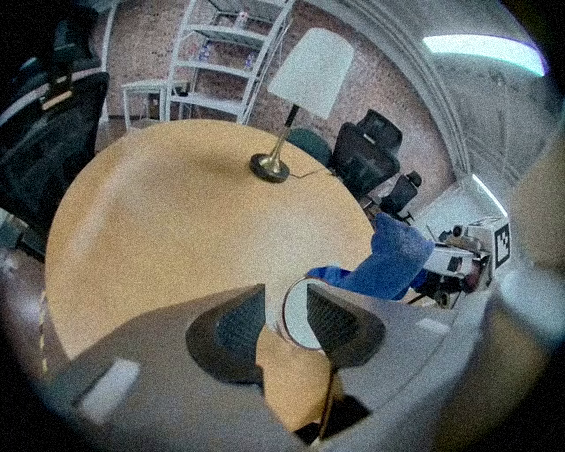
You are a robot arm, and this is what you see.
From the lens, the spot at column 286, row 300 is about 20 centimetres away.
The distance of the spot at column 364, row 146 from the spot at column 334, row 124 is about 148 centimetres.
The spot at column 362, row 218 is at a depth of 50 centimetres.
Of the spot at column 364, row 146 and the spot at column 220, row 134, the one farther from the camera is the spot at column 364, row 146.
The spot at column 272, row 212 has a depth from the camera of 31 centimetres.
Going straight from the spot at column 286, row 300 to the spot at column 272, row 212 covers 19 centimetres.
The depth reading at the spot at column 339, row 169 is 98 centimetres.
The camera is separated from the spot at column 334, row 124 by 179 centimetres.
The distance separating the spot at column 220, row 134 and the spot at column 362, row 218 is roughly 66 centimetres.
